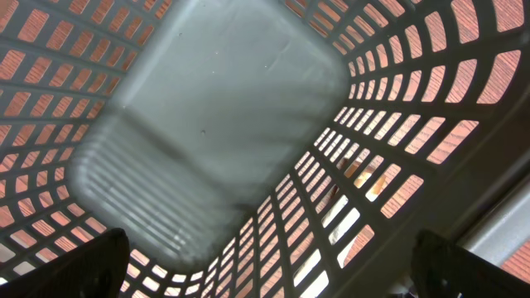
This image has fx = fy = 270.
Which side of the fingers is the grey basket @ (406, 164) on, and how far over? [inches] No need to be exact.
3 to the right
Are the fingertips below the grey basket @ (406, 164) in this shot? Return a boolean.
True
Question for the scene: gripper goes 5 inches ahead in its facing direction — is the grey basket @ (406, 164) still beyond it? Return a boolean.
False
